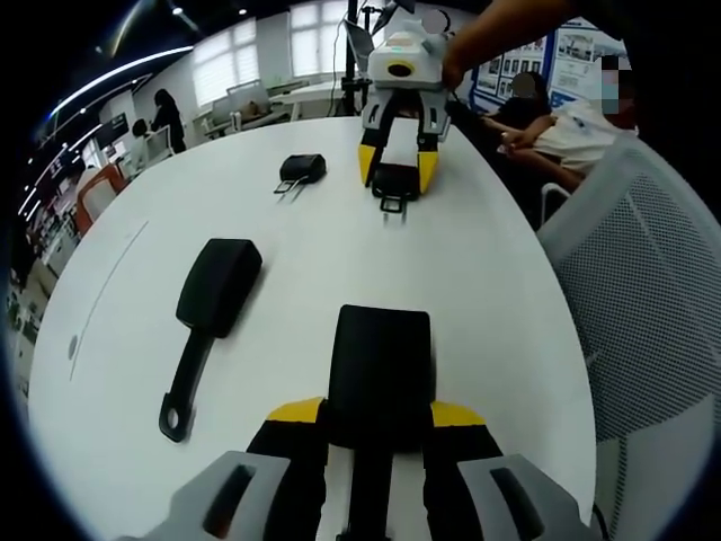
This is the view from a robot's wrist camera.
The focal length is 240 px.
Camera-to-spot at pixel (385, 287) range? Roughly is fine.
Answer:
about 173 millimetres
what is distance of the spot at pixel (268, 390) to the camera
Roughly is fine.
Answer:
about 126 millimetres
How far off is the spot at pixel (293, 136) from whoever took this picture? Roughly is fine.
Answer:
about 414 millimetres
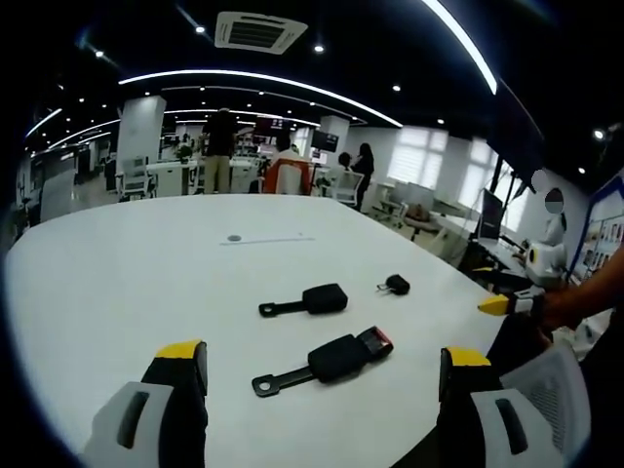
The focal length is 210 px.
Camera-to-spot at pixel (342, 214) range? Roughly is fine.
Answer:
about 1011 millimetres
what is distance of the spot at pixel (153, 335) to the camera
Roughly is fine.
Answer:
about 211 millimetres
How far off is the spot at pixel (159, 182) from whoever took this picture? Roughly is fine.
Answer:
about 2079 millimetres
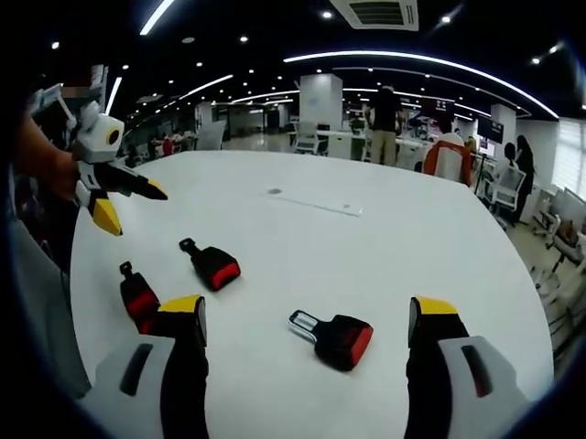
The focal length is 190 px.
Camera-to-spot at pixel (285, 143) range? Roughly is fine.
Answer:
about 5194 millimetres
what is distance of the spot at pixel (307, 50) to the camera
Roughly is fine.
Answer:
about 3287 millimetres
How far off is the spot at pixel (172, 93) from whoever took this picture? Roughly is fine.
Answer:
about 4659 millimetres
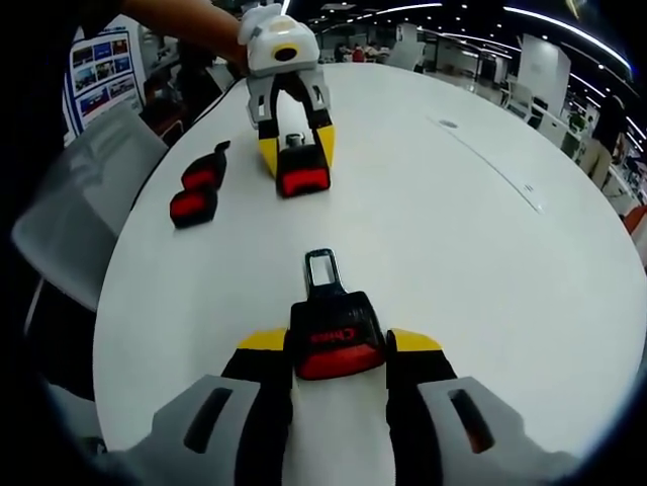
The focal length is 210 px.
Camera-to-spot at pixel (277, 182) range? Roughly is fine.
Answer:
about 213 millimetres
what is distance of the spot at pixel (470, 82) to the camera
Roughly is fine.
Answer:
about 3491 millimetres
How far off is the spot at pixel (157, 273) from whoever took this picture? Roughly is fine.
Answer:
about 159 millimetres
